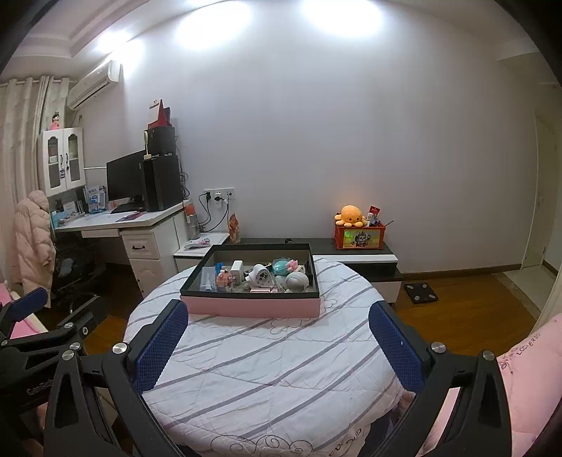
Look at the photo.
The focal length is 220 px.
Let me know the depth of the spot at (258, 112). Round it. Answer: I'd say 133 centimetres.
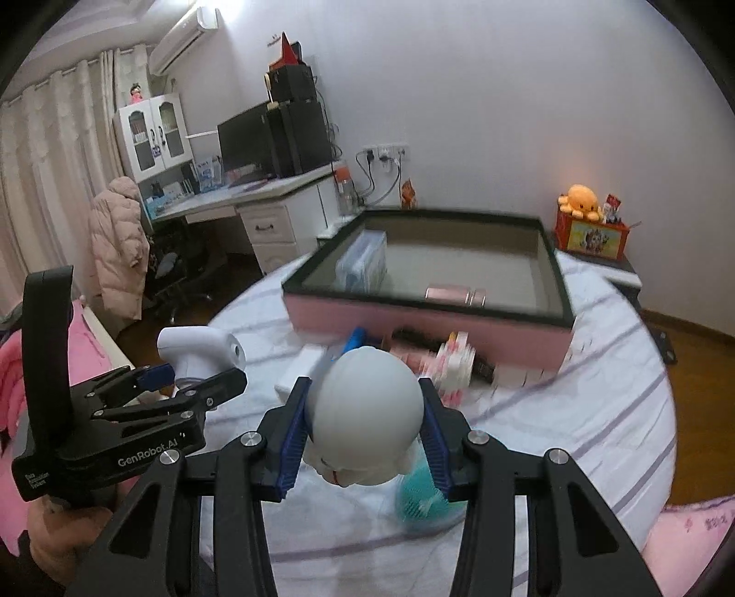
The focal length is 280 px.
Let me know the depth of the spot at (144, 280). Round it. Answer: I'd say 137 centimetres.
